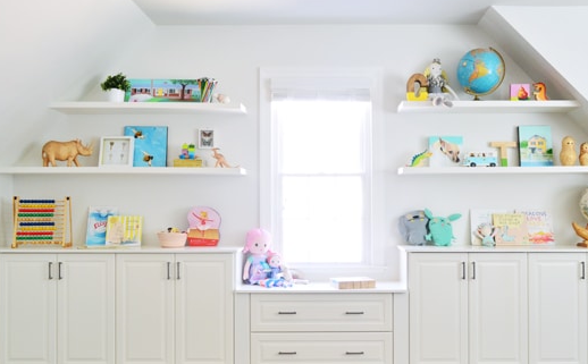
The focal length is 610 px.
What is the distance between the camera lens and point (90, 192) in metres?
4.51

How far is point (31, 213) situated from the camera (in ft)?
14.3

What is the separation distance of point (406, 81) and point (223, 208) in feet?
5.38

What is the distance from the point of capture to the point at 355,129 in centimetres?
450

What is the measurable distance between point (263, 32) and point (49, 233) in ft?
6.90

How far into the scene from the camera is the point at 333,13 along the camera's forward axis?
4.20 meters

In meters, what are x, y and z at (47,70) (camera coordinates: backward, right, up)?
(-3.84, -1.52, 0.68)

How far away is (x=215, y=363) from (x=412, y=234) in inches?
63.7

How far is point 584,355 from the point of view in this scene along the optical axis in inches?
153

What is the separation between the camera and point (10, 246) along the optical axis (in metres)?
4.36

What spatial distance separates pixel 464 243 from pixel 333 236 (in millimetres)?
960

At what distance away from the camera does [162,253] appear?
4038mm

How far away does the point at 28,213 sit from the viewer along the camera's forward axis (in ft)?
14.2

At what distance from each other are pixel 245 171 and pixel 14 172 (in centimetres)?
157

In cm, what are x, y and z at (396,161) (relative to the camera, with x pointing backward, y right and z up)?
(-444, 75, 15)

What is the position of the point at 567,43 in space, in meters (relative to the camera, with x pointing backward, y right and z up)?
(-4.02, 1.82, 0.93)

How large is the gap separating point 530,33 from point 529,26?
1.8 inches

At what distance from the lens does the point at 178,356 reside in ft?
13.1
